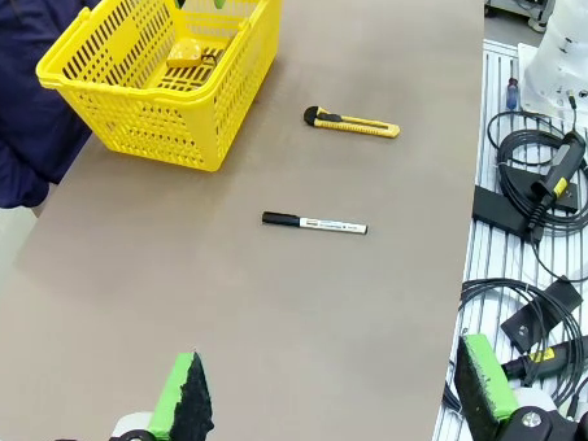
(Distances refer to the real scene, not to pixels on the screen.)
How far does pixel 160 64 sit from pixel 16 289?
44.5cm

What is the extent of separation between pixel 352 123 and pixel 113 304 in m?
0.42

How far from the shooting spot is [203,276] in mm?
579

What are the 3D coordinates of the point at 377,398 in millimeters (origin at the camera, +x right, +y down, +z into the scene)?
(93, 201, 496)

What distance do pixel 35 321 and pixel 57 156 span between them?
355 mm

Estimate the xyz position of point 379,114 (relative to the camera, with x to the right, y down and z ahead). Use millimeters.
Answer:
(133, -166, 710)

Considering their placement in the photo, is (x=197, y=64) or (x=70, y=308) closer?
(x=70, y=308)

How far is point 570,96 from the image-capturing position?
2.720 feet

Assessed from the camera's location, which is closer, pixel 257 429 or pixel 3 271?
pixel 257 429

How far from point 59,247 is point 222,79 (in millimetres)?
331

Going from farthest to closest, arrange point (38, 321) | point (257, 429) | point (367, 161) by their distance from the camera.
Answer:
1. point (367, 161)
2. point (38, 321)
3. point (257, 429)

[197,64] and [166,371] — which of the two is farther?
[197,64]

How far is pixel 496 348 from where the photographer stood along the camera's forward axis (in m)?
0.67

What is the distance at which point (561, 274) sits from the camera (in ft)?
2.37

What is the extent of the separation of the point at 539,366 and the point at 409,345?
10.41 inches

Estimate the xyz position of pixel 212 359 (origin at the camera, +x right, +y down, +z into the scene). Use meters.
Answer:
(-0.096, 0.162, 0.524)

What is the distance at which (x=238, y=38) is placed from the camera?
53.4 centimetres

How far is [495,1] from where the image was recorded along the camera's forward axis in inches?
82.34

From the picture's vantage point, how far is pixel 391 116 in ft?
2.32

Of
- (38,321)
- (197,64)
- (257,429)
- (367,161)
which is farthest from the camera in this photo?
(197,64)

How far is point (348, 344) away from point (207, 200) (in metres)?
0.27

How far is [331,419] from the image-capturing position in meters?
0.48

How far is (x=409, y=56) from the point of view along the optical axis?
0.78 m
